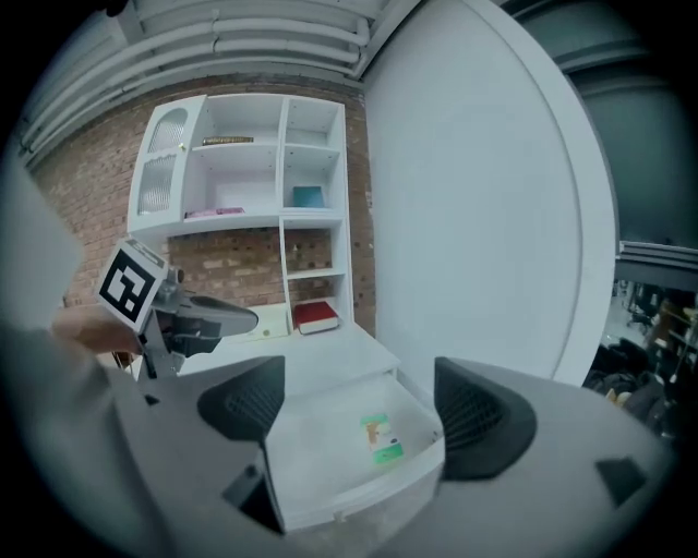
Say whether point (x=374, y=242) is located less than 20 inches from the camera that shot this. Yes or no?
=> No.
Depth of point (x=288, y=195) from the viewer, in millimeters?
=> The camera is 841 millimeters from point (x=288, y=195).
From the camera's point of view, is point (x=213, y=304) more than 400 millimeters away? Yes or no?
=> No.
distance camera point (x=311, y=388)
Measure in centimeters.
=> The depth is 37.5 centimeters.
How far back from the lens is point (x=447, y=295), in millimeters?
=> 652 millimeters or so.
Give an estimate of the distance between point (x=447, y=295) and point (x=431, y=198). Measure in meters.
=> It's about 0.441 meters.
